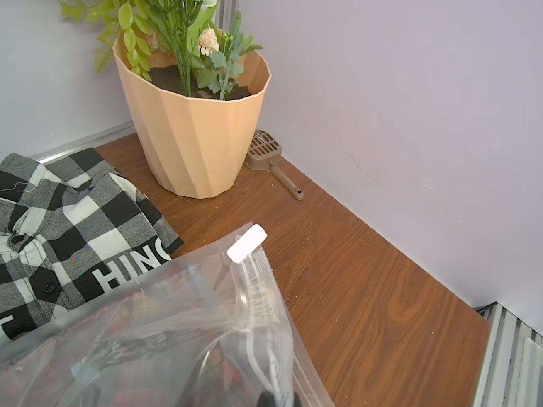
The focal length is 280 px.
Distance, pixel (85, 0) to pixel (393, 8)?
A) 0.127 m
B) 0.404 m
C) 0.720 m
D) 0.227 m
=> B
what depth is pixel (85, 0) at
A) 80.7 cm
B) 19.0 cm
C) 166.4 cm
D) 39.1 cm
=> D
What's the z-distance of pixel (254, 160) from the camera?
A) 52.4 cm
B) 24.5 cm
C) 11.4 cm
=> A
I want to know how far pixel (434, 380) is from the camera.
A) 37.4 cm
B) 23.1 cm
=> A
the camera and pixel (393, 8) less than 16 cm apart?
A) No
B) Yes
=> A
